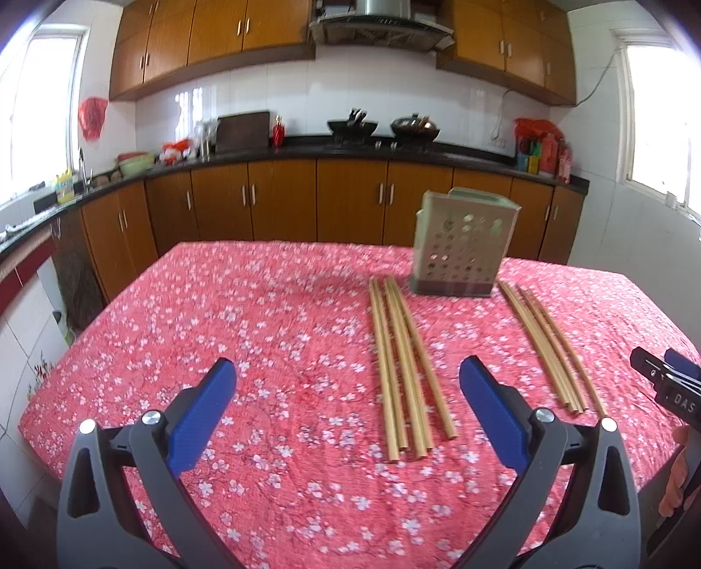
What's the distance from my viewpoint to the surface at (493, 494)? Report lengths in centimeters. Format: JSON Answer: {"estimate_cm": 13.3}
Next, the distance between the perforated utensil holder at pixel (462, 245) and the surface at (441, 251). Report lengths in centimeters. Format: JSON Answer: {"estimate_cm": 3.0}
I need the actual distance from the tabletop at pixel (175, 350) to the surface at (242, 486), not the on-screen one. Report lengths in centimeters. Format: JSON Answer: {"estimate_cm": 17.4}
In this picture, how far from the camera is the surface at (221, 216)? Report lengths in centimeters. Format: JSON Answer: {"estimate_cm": 142.8}
